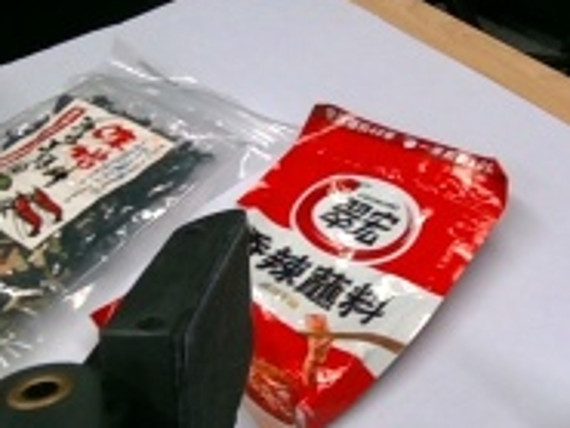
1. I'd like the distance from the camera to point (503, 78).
Point (503, 78) sits about 0.544 m away.
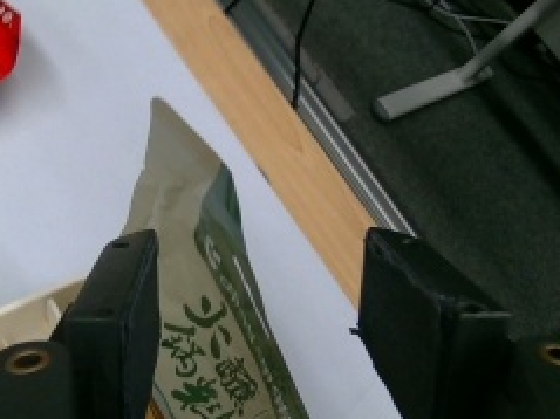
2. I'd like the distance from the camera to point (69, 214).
Point (69, 214) sits about 0.286 m away.
